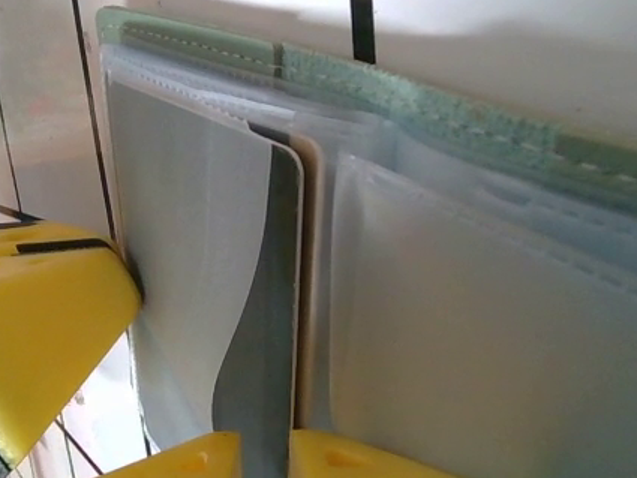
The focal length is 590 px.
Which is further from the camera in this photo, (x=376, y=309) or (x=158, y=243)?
(x=158, y=243)

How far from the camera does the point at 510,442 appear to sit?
7.3 centimetres

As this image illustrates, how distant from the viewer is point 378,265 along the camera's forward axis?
82mm

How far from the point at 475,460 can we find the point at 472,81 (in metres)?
0.047

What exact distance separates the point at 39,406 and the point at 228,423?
0.037 metres

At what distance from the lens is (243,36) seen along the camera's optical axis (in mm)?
95

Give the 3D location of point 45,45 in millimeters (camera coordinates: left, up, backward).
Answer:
(82, 58, -170)

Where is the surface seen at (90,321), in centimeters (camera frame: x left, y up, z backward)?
(4.6, -1.7, -11.5)

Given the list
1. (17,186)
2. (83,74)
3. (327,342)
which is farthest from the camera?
(17,186)

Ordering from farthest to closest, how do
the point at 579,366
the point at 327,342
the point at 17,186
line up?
the point at 17,186
the point at 327,342
the point at 579,366

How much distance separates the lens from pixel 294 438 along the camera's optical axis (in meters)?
0.086

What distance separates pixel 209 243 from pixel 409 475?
0.057 metres

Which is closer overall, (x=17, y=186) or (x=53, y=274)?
(x=53, y=274)

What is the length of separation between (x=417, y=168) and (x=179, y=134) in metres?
0.056

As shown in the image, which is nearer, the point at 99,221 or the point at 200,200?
the point at 200,200

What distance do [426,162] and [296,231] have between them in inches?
0.97

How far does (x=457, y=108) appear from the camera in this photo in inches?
2.72

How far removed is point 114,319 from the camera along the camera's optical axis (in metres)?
0.124

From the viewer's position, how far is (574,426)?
67 mm

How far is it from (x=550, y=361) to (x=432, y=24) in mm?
40

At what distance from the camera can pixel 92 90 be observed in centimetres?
14.9

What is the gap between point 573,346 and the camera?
2.60 inches

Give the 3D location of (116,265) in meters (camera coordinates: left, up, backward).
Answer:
(0.045, -0.006, -0.129)
